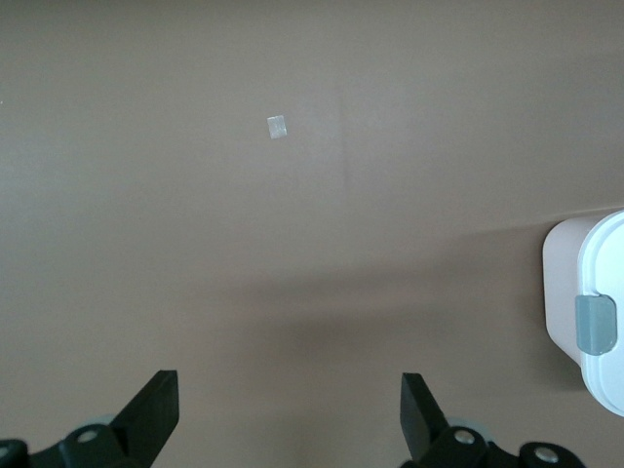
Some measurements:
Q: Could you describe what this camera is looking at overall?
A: The view is mostly a plain beige-brown surface with a soft shadow across it and a small pale square patch. At the right edge, partly cut off, is a white rounded container with a grey-blue tab on its lid. Two black gripper fingers reach in from the bottom.
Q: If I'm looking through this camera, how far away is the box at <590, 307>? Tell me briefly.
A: 399mm or so.
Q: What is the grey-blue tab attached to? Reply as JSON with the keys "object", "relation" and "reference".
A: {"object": "grey-blue tab", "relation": "on", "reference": "white rounded container"}
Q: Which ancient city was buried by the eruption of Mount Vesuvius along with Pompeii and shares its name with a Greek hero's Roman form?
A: Herculaneum
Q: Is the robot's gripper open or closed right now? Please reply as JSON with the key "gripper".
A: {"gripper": "open"}
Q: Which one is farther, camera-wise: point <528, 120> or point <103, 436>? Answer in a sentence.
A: Point <528, 120>, it's more distant.
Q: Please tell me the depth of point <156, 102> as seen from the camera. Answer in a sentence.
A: That's 544mm.
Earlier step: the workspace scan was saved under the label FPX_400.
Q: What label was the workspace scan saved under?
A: FPX_400
